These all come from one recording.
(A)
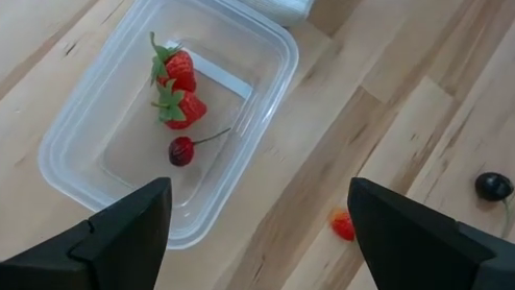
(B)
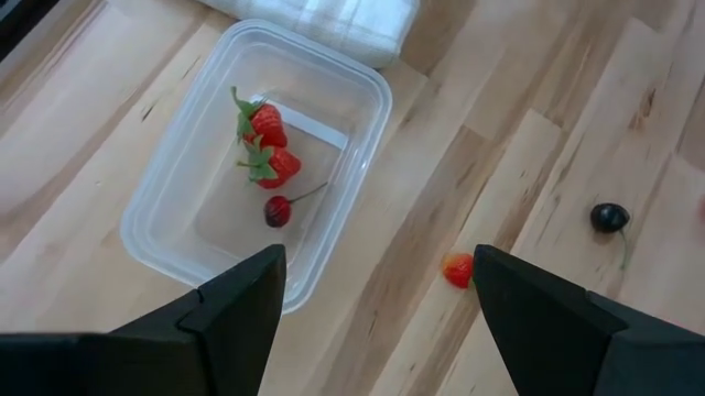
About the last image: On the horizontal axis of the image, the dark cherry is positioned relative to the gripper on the right.
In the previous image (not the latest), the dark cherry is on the right.
